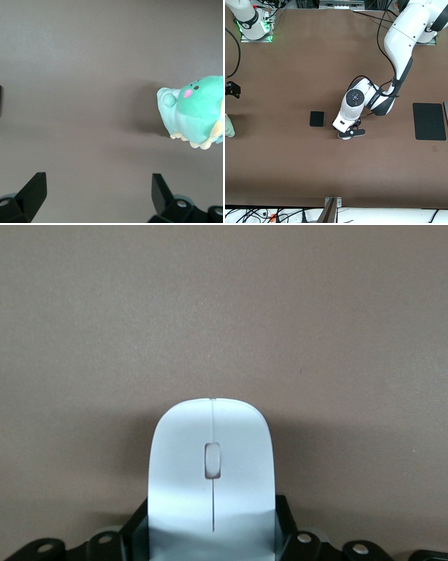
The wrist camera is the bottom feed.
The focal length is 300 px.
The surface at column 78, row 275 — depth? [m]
0.149 metres.
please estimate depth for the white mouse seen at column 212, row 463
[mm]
134 millimetres.
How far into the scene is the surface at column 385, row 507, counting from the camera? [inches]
6.5 inches.
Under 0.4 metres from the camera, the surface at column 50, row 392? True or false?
True.
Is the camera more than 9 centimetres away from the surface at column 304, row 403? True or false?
True.
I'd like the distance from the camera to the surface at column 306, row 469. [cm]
16.0 centimetres.
